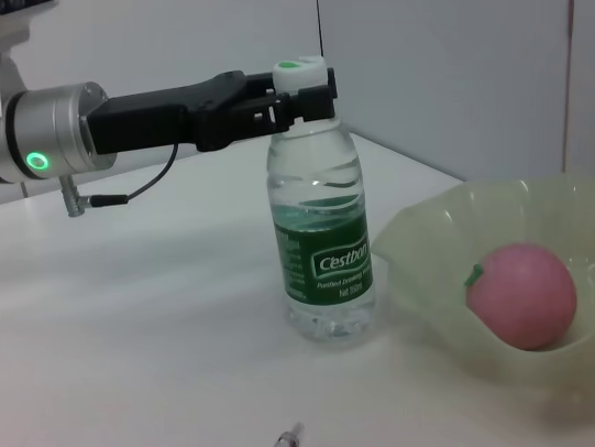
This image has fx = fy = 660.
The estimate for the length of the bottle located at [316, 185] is 14.9 centimetres.
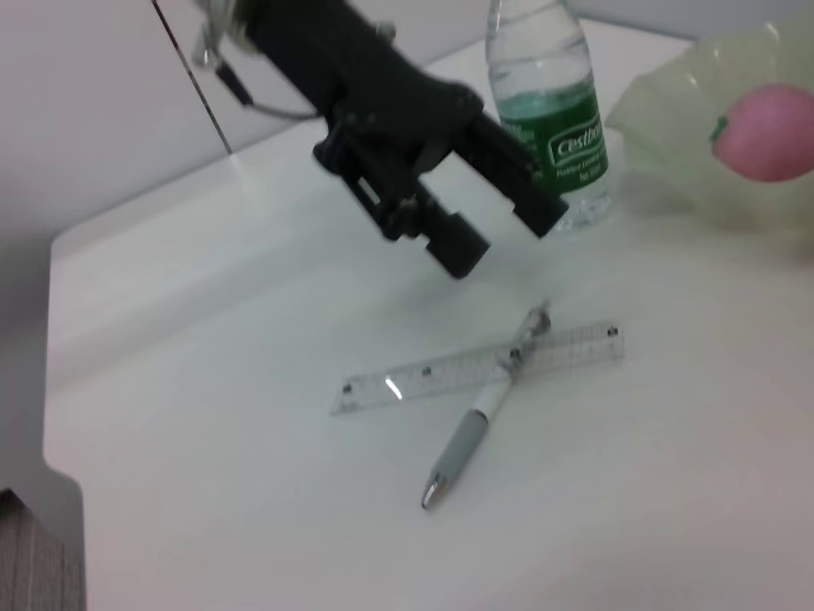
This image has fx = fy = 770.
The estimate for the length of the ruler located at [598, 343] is 15.9 centimetres.
